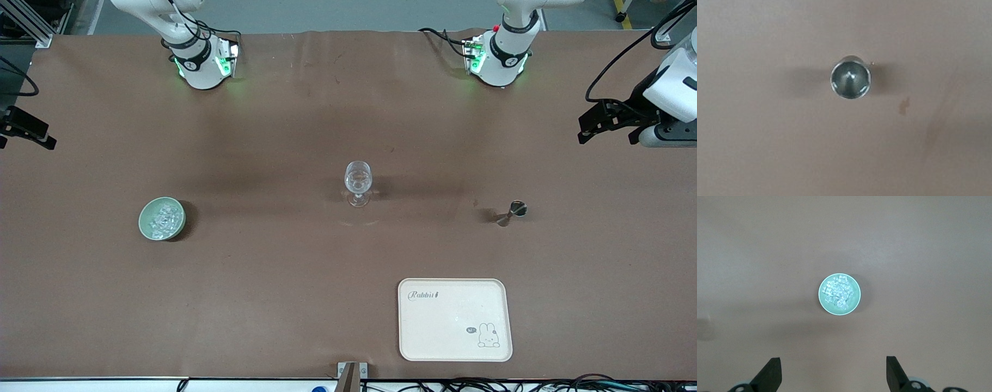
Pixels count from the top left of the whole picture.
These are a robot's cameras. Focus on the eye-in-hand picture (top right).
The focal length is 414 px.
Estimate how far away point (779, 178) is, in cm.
63.2
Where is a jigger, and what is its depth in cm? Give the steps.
Location: (851, 78)
Edges: (851, 55), (851, 99)
Apparent size = 99 - 55 = 44 px
Physical size ≈ 5.8 cm
Depth = focal length × physical size / apparent size = 414 × 5.8 / 44 = 54.6 cm
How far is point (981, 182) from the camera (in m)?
0.63
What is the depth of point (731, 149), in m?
0.63
